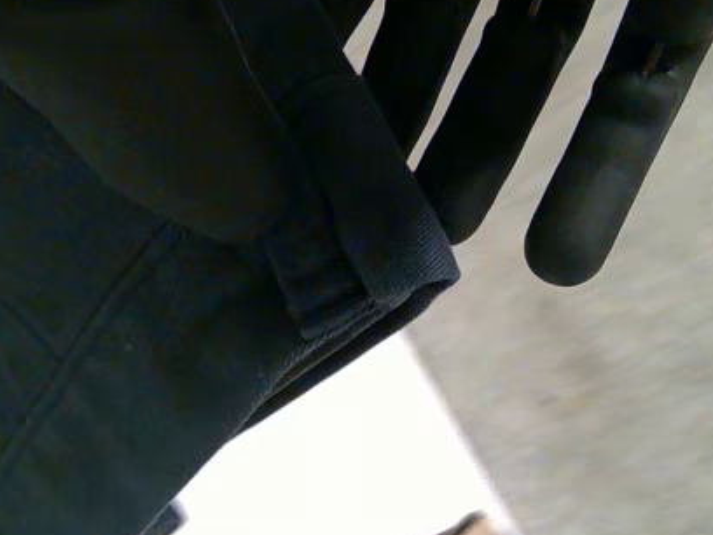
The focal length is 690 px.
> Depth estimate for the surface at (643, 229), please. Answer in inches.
25.4 inches
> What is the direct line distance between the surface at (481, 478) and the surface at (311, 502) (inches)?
11.6 inches
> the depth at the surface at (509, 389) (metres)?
0.728 metres
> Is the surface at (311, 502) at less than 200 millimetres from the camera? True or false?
false
